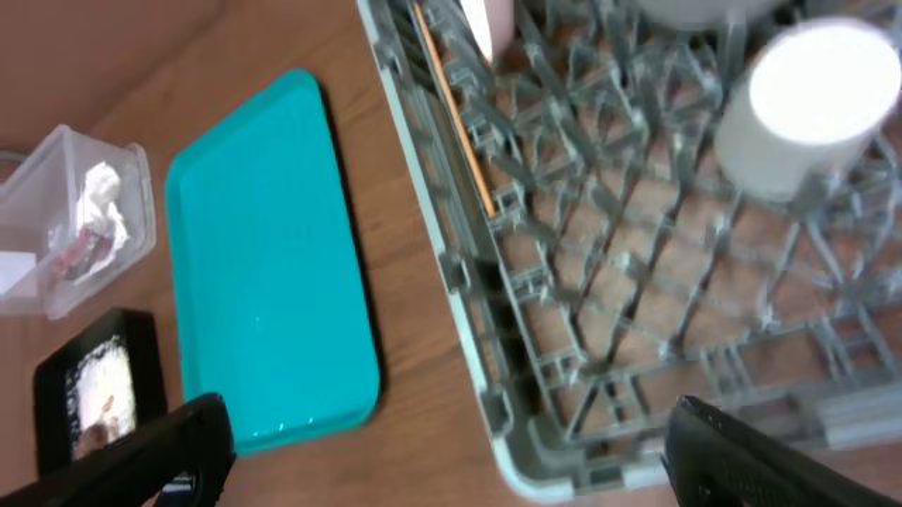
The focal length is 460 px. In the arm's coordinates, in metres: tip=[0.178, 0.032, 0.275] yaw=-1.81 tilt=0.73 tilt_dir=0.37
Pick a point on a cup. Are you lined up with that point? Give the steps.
Cup: pixel (809, 104)
Going straight down, the gripper lands at: (621, 349)
Error right in the image ≈ 0.103 m
Error up in the image ≈ 0.122 m
Image right, in the arm's axes = (cos(yaw), sin(yaw)) = (cos(-1.81), sin(-1.81)) = (-0.237, -0.972)
Image up, in the arm's axes = (-sin(yaw), cos(yaw)) = (0.972, -0.237)
Move = error right · image right + error up · image up = 0.103 · (-0.237, -0.972) + 0.122 · (0.972, -0.237) = (0.094, -0.129) m
Goal = tip + move = (0.178, 0.032) + (0.094, -0.129) = (0.272, -0.097) m
Distance to move = √(0.094² + (-0.129)²) = 0.160 m
Lined up (within 0.02 m)? 0.160 ≥ 0.02, so no
